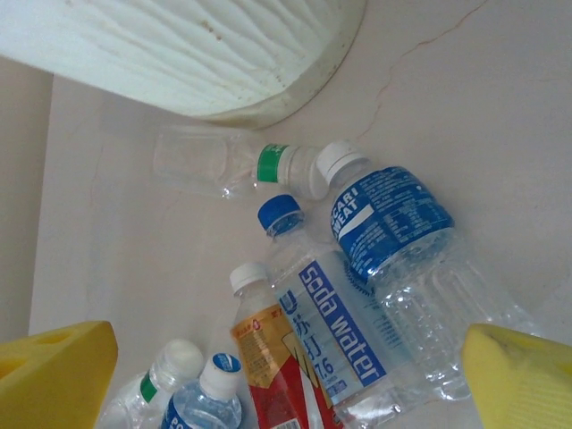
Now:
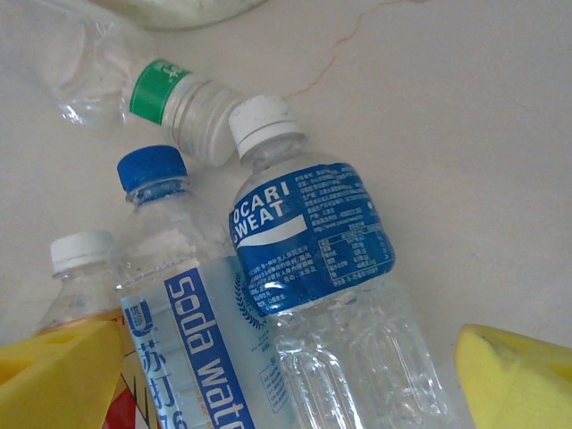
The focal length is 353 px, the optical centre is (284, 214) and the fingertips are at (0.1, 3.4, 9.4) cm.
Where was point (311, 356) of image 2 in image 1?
[402, 297]
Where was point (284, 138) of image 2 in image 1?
[353, 164]
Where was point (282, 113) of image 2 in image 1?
[347, 149]
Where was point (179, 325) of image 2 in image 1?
[313, 300]
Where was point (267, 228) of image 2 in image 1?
[350, 219]
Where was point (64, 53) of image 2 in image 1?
[217, 160]
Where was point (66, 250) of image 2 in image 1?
[238, 275]
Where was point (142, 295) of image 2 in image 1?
[287, 286]
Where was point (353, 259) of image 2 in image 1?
[411, 223]
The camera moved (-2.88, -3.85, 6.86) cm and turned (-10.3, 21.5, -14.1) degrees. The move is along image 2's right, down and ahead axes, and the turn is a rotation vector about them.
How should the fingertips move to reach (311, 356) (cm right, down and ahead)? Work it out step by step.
Same point in image 1: (402, 297)
Lens distortion: small
Corrected for the turn = (402, 297) rotated by (10.3, -21.5, 14.1) degrees = (251, 238)
Disparity in y = 238 − 356 = -118 px
Pixels from centre = 238 − 214 = 24 px
Depth = (focal length × move down − pixels from centre × move ahead) ÷ disparity = (353 × (-3.85) − 24 × 6.86) ÷ (-118) = (-1359.05 − 164.64) ÷ (-118) = -1523.69 ÷ (-118) = 12.9 cm
Right of the camera = (x − centre x) × depth ÷ focal length = (311 − 284) × 12.9 ÷ 353 = 1.0 cm
Down from the camera = (y − centre y) × depth ÷ focal length = (356 − 214) × 12.9 ÷ 353 = 5.2 cm
From the fingertips = (right, down, depth) − fingertips = (1.0, 5.2, 12.9) − (0.1, 3.4, 9.4) = (0.9, 1.8, 3.5) cm
Between the fingers? no
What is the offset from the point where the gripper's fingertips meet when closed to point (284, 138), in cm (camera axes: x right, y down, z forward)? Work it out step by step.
Same point in image 1: (353, 164)
Lens distortion: small
Corrected for the turn = (353, 164) rotated by (10.3, -21.5, 14.1) degrees = (239, 100)
Disparity in x = 239 − 284 = -45 px
Pixels from centre = 239 − 284 = -45 px
Depth = (focal length × move right − pixels from centre × move ahead) ÷ disparity = (353 × (-2.88) − (-45) × 6.86) ÷ (-45) = (-1016.64 − (-308.7)) ÷ (-45) = -707.94 ÷ (-45) = 15.7 cm
Right of the camera = (x − centre x) × depth ÷ focal length = (284 − 284) × 15.7 ÷ 353 = 0.0 cm
Down from the camera = (y − centre y) × depth ÷ focal length = (138 − 214) × 15.7 ÷ 353 = -3.4 cm
From the fingertips = (right, down, depth) − fingertips = (0.0, -3.4, 15.7) − (0.1, 3.4, 9.4) = (-0.1, -6.8, 6.3) cm
Between the fingers? no
